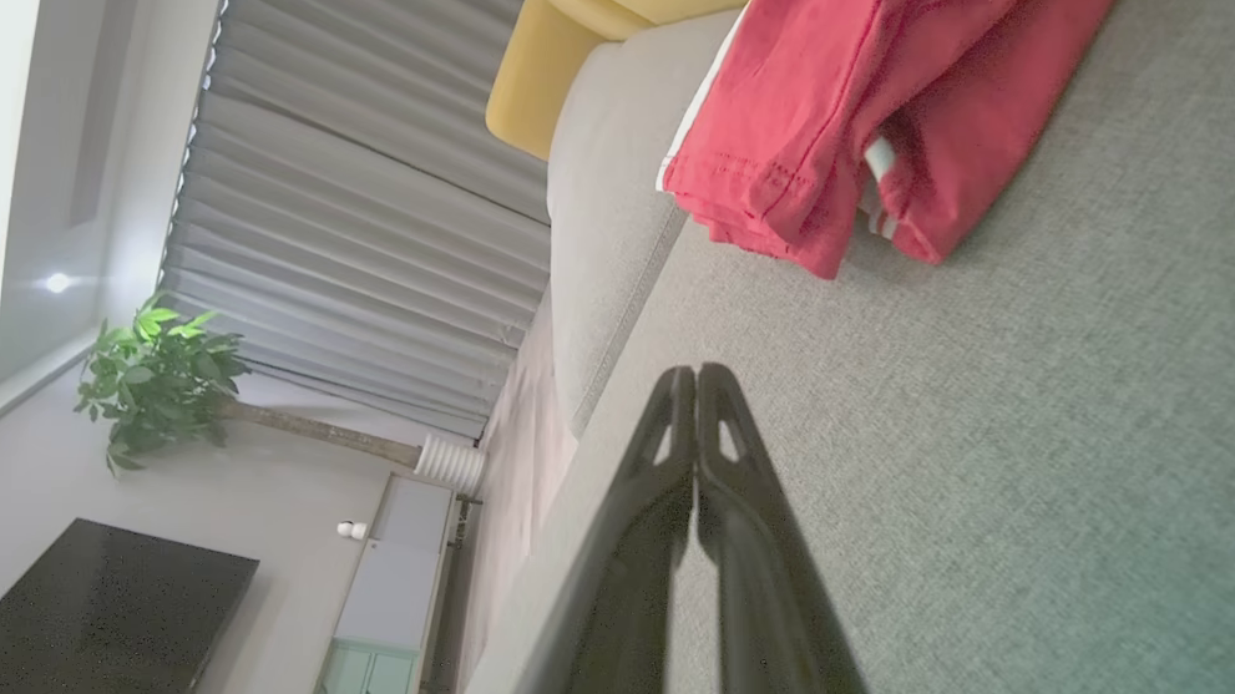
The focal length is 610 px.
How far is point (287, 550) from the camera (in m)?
2.885
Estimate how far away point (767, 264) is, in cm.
29.5
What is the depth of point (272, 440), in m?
3.411
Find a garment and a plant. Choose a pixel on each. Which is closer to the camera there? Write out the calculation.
Garment: at (902, 36), depth ≈ 17.3 cm
Plant: at (153, 374), depth ≈ 300.1 cm
Compare the depths: 17.3 < 300.1
Answer: garment
